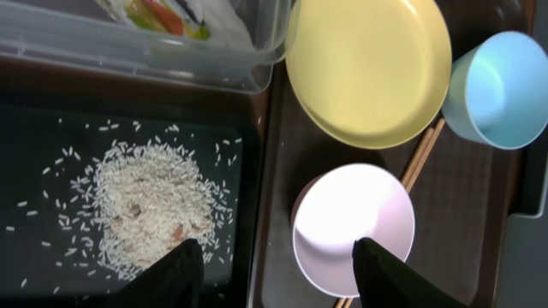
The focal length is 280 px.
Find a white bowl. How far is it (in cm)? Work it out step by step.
Position in the image: (353, 205)
Edge pixels: (299, 265), (402, 186)
Size in the image = √((402 − 299)² + (265 − 186)²) = 130 px
Physical size ≈ 12.2 cm
Distance = focal length × physical size ÷ size in the image = 280 × 12.2 ÷ 130 = 26.3 cm
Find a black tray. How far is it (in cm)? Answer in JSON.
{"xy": [35, 136], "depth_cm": 22.5}
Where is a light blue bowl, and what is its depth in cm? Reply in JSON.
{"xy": [495, 103], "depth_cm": 32.6}
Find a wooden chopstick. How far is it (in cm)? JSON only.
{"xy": [431, 135], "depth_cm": 30.8}
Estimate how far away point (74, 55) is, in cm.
22.5
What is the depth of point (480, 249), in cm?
33.8
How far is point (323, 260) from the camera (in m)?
0.280
